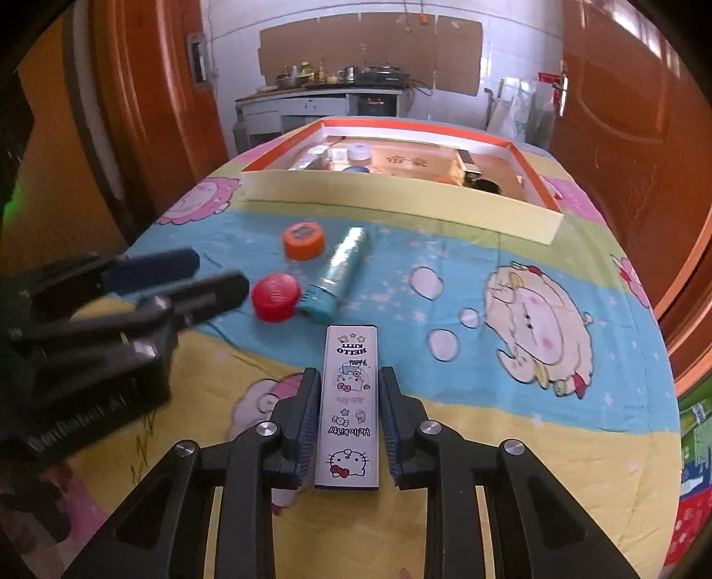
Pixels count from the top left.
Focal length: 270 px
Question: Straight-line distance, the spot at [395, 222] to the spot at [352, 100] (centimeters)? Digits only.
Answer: 170.1

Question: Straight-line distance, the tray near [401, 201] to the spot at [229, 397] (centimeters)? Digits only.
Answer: 18.8

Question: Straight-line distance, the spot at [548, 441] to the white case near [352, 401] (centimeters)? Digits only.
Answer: 10.2

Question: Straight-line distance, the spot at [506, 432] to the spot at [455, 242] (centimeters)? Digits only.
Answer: 13.8

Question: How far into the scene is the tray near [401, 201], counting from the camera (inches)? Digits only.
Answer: 8.3

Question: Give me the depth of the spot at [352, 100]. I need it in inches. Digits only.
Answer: 54.7

